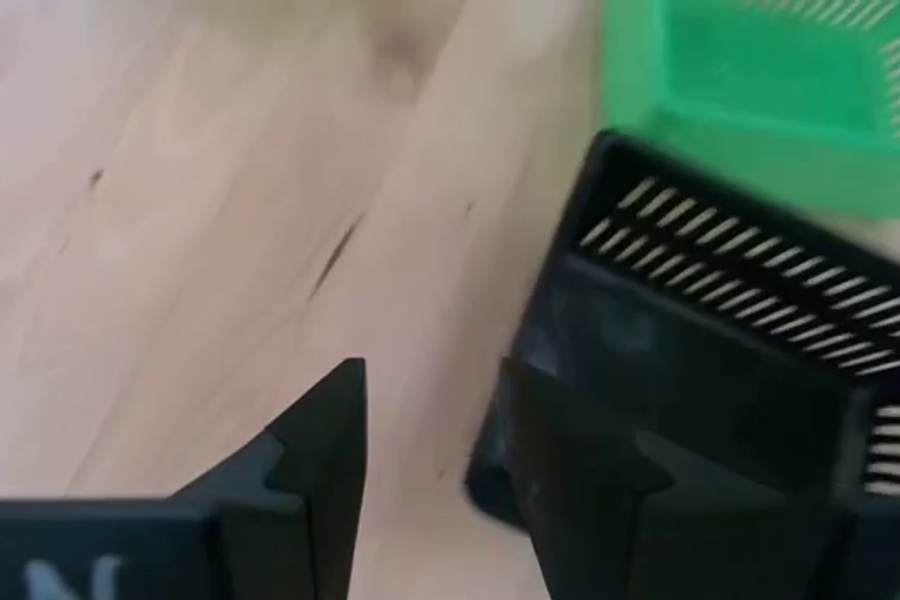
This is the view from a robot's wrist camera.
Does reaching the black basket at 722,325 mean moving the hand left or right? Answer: right
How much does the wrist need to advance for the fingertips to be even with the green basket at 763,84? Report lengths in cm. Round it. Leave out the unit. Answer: 16
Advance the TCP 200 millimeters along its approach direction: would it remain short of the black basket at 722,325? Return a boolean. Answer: False
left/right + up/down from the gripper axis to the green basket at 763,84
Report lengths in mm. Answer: right 161 and up 61
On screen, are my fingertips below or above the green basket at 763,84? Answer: Below
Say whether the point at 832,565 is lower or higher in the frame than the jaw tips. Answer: Lower
